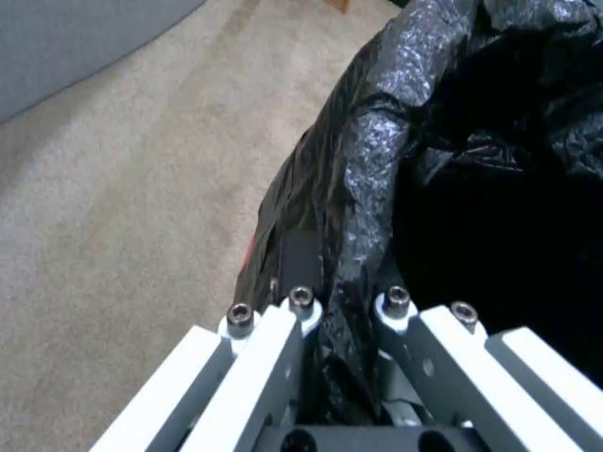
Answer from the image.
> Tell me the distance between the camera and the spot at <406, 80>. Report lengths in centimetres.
11.3
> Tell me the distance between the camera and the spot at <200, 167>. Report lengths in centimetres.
56.4
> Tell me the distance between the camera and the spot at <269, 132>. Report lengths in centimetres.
67.5
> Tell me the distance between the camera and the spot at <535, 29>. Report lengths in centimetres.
13.4
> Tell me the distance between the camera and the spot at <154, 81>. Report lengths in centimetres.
63.0
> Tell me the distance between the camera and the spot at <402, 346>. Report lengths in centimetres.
9.0
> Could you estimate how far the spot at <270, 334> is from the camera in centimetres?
8.1
